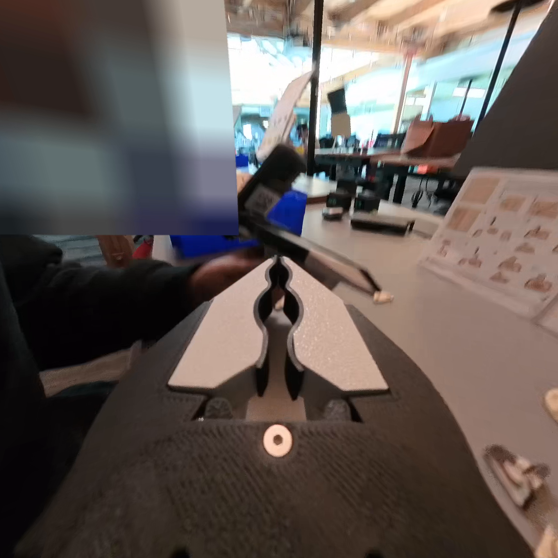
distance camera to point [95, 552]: 4 cm
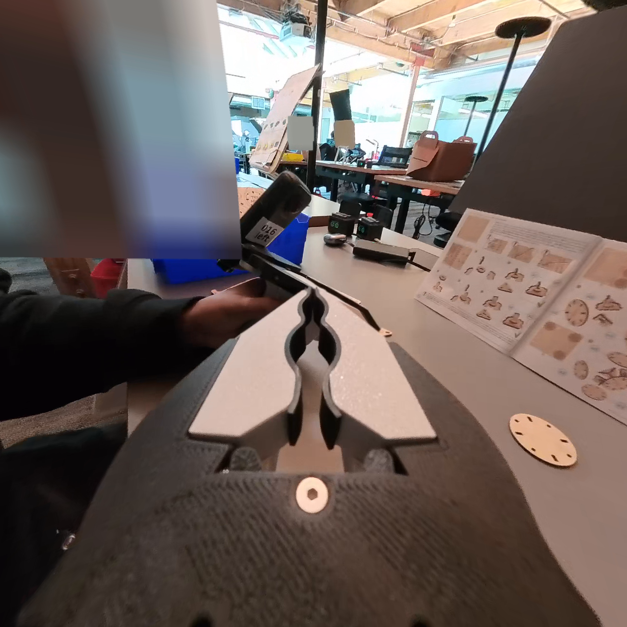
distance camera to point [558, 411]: 28 cm
